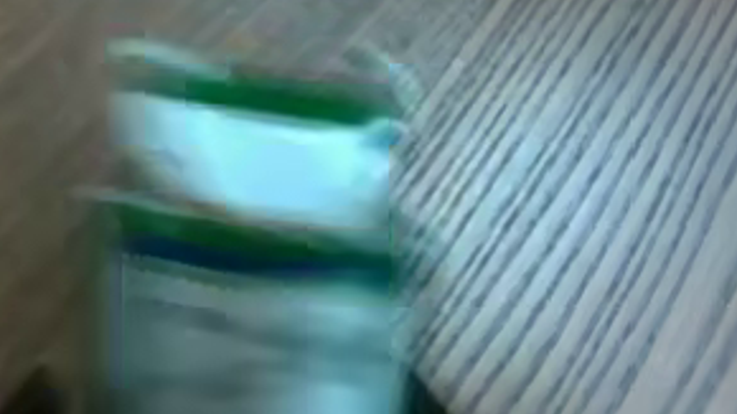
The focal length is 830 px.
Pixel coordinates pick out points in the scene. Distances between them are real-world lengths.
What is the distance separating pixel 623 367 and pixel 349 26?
12.5 centimetres

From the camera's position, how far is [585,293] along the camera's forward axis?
24.1 cm

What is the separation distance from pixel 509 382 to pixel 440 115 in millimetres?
71

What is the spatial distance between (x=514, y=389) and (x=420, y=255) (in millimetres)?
45

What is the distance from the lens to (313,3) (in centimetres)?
19.3

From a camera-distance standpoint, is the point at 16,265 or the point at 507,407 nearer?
the point at 16,265

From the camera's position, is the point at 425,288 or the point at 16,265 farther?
the point at 425,288

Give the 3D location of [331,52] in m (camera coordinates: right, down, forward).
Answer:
(-0.009, -0.037, 0.195)

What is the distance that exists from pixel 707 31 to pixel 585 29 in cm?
5.5

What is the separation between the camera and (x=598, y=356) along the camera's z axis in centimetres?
24.3

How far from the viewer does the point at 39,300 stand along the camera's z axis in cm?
15.6

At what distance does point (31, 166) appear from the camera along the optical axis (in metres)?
0.155

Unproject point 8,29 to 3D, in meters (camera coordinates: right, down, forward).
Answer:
(-0.071, -0.035, 0.152)

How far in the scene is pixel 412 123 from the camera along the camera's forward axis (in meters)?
0.208

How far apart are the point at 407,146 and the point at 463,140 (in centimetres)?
1.8

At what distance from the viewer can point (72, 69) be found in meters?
0.159

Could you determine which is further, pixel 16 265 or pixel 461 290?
pixel 461 290

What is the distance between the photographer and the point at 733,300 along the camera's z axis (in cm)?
27.8

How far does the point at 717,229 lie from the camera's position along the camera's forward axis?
0.275 m

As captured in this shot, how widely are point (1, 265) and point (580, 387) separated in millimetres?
157

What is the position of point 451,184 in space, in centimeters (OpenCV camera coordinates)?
(2.0, -0.6, 21.5)
